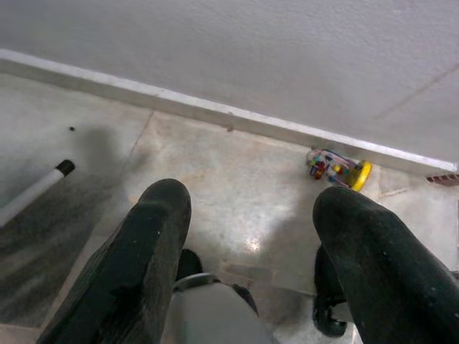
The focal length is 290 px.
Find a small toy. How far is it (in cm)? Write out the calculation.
Pixel: (343, 172)
Endpoints: (307, 160), (367, 177)
Apparent span = √((367 - 307)² + (177 - 160)²) = 62 px
True span ≈ 13.4 cm
Depth = focal length × true span / apparent span = 290 × 13.4 / 62 = 62.7 cm
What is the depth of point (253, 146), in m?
0.667
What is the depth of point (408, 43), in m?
0.304
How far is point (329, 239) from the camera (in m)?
0.094
